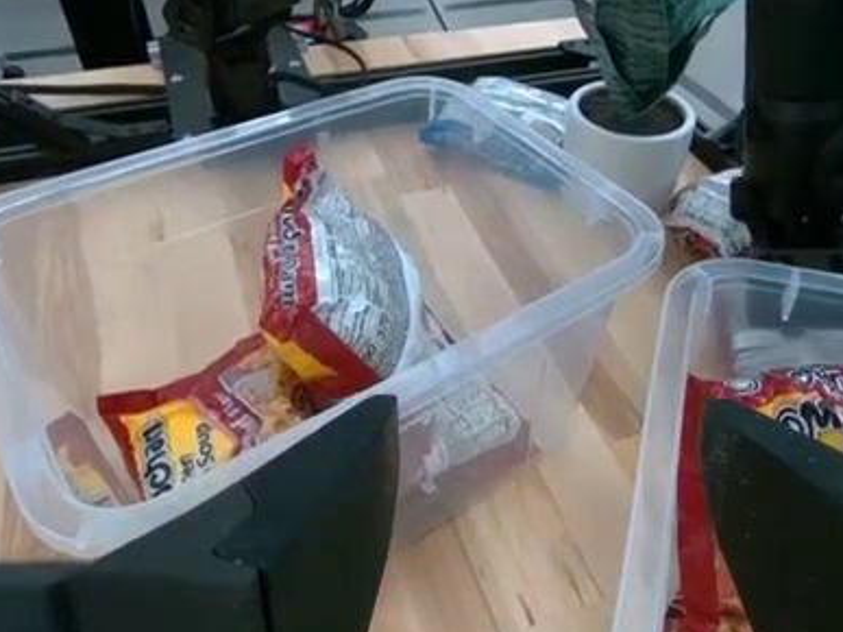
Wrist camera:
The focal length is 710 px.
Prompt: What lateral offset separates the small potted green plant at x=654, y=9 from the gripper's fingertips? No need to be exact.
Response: Should be 4 inches to the right.

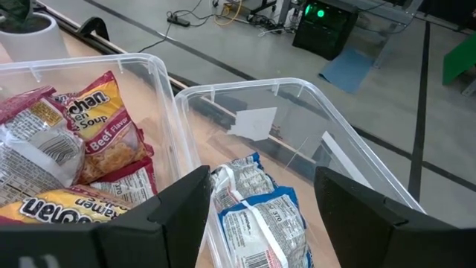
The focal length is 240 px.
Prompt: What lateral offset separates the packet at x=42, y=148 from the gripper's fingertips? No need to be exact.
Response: Should be 7 inches to the left.

